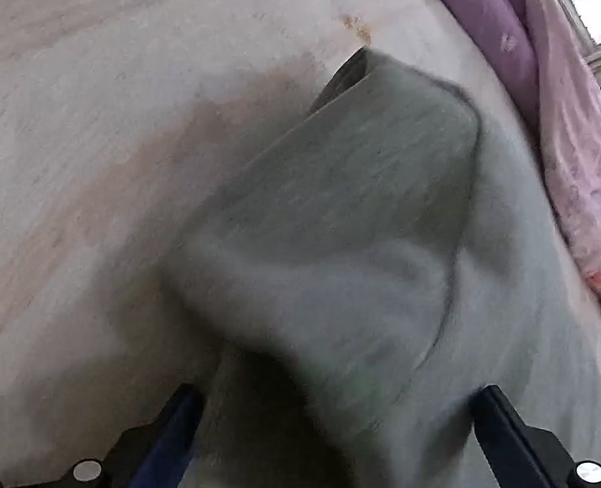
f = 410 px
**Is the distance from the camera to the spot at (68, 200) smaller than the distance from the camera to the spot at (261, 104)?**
yep

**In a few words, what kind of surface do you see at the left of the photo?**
A pale surface with brownish streaks

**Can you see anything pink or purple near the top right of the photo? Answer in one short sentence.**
Yes, there is pink and purple fabric near the top right.

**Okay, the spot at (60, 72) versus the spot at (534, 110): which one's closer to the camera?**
the spot at (60, 72)

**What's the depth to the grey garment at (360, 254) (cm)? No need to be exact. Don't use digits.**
eleven centimetres

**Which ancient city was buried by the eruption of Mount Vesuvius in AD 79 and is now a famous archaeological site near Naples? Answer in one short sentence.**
The city was Pompeii.

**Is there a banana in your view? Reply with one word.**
No

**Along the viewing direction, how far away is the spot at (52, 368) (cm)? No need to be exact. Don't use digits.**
nine centimetres

